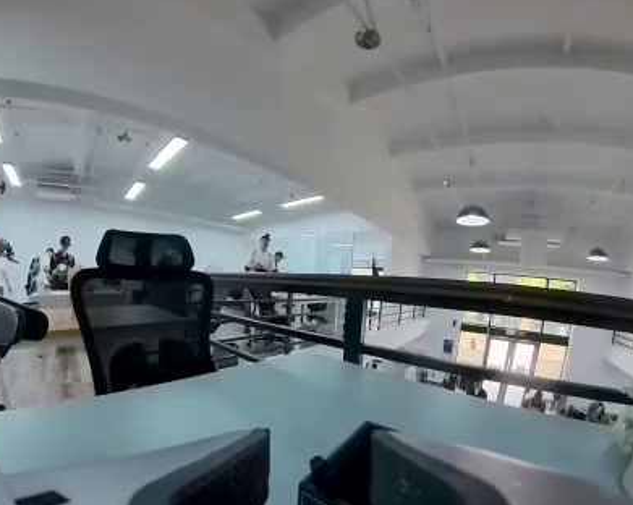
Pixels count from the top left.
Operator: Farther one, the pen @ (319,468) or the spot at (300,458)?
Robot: Farther: the spot at (300,458)
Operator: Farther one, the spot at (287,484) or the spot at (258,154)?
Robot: Farther: the spot at (258,154)
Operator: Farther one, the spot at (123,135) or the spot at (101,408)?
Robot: Farther: the spot at (123,135)
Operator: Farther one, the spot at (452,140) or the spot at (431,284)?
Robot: Farther: the spot at (452,140)
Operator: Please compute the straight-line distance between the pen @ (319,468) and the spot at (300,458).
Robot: Best guess: 212 millimetres.
